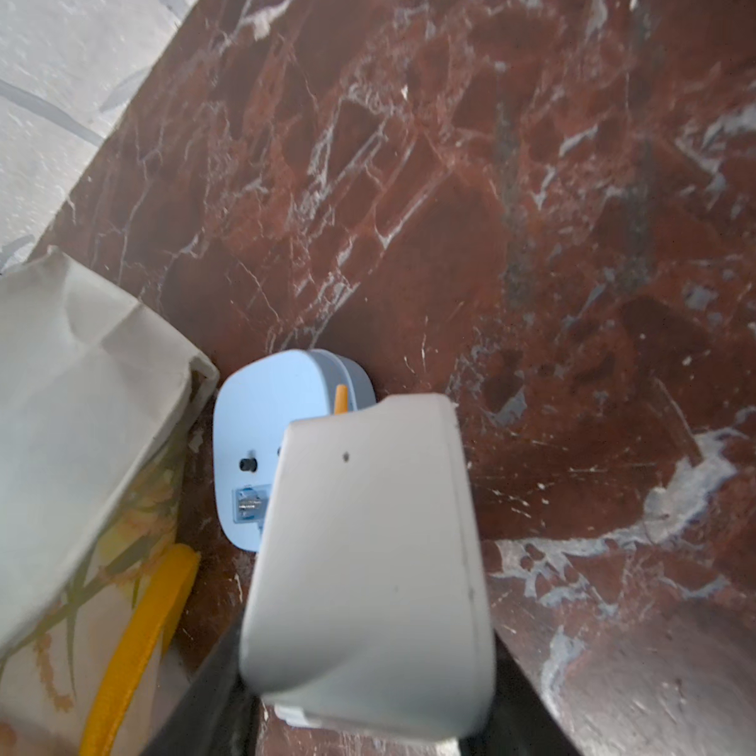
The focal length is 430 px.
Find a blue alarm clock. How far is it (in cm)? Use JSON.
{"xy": [269, 419], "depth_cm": 20.8}
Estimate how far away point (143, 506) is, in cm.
24.0
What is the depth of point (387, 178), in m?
0.228
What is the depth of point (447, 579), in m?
0.072
